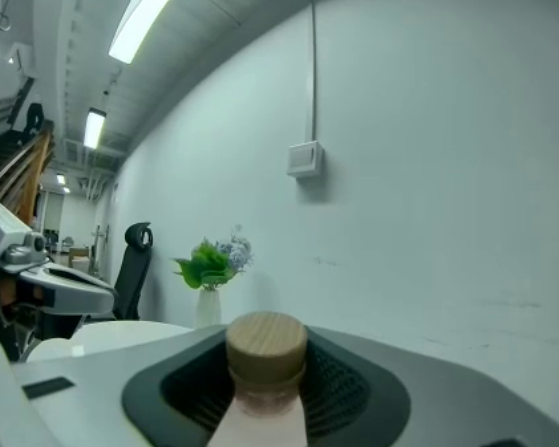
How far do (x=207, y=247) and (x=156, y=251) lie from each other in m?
1.068

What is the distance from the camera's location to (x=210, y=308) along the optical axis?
1.587ft

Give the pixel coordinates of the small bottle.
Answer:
[255,434]

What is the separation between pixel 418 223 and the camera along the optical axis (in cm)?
37.3

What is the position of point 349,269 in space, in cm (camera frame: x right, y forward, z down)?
(16.6, 45.1, 10.9)

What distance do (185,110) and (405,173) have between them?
1589 mm

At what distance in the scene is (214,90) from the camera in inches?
42.63

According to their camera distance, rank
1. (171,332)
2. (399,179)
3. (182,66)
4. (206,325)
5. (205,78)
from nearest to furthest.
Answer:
1. (399,179)
2. (206,325)
3. (171,332)
4. (205,78)
5. (182,66)

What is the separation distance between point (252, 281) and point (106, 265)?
409.8cm

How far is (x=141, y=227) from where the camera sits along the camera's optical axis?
3.797 feet

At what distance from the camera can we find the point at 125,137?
310.3 cm

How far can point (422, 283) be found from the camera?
1.144 feet

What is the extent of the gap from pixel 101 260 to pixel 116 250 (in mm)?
2005

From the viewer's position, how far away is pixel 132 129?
2.850m

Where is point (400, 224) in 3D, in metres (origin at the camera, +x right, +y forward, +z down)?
(0.261, 0.397, 0.001)

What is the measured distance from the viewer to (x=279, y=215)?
1.995 ft

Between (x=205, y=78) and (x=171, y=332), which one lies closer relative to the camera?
(x=171, y=332)

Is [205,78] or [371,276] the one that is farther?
[205,78]
